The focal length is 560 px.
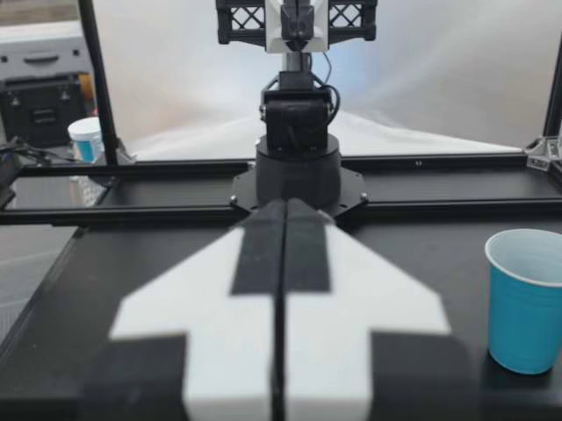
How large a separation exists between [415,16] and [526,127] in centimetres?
29.6

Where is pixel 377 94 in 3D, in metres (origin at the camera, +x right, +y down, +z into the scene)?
(0.182, -0.231, 1.033)

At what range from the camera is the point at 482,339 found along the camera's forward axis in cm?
58.0

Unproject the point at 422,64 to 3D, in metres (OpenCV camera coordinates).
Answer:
(0.258, -0.276, 0.997)

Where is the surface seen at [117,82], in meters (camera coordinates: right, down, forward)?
(-0.277, -0.236, 0.960)

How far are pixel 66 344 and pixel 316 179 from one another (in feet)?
1.293

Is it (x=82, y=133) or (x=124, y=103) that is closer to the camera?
(x=124, y=103)

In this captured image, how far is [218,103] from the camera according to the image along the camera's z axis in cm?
102.2

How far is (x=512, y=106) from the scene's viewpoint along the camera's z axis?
1.016 meters

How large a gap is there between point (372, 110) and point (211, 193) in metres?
0.355

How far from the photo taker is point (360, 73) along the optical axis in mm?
1016

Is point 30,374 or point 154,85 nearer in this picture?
point 30,374

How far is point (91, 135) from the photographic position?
123.3cm

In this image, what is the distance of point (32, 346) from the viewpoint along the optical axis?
22.98 inches

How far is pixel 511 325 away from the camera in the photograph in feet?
1.700

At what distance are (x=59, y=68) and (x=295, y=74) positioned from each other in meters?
2.329

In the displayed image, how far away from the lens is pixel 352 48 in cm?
99.4

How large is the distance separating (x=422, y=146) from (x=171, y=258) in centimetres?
55.3

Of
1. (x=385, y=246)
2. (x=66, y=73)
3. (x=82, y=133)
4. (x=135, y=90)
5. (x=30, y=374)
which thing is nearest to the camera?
(x=30, y=374)

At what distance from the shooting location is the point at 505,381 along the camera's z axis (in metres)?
0.525

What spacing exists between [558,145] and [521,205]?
223 millimetres

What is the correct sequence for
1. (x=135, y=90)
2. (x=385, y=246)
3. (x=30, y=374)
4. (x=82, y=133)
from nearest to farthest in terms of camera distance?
(x=30, y=374) < (x=385, y=246) < (x=135, y=90) < (x=82, y=133)

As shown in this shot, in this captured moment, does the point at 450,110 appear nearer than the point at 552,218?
No
